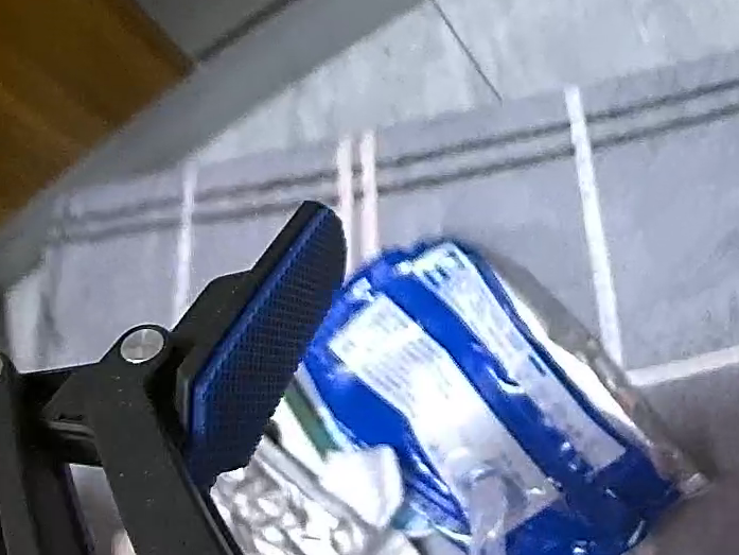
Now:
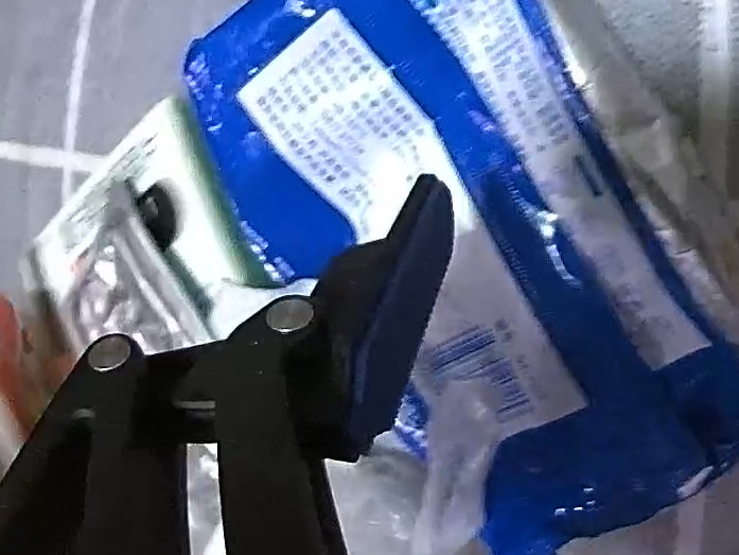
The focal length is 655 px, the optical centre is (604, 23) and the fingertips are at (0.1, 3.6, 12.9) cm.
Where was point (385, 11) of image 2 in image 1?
[412, 292]
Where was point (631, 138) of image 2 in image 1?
[560, 343]
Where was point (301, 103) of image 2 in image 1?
[370, 348]
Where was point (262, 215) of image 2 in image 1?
[350, 416]
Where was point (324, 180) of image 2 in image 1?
[386, 390]
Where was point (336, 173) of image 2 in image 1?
[393, 385]
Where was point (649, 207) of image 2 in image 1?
[576, 380]
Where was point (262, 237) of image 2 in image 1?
[350, 429]
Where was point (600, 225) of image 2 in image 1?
[550, 392]
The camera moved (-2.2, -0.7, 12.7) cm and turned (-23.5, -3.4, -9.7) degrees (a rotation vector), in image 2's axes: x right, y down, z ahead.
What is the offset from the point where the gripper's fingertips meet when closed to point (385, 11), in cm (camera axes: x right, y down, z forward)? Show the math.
Same point in image 1: (412, 292)
Lens distortion: too large to triangulate
Depth by eye ≈ 14.7 cm
Right of the camera ≈ -5.1 cm
Down from the camera ≈ -0.3 cm
From the fingertips = (right, down, depth) − fingertips = (-5.1, -0.3, 14.7) − (0.1, 3.6, 12.9) = (-5.2, -3.9, 1.8) cm
Between the fingers? no
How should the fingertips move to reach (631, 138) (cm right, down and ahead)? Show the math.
Same point in image 1: (560, 343)
Lens distortion: too large to triangulate
Depth by eye ≈ 14.0 cm
Right of the camera = (x − centre x) × depth ÷ focal length = (631 − 604) × 14.0 ÷ 655 = 0.6 cm
Down from the camera = (y − centre y) × depth ÷ focal length = (138 − 23) × 14.0 ÷ 655 = 2.5 cm
From the fingertips = (right, down, depth) − fingertips = (0.6, 2.5, 14.0) − (0.1, 3.6, 12.9) = (0.5, -1.1, 1.1) cm
Between the fingers? maybe
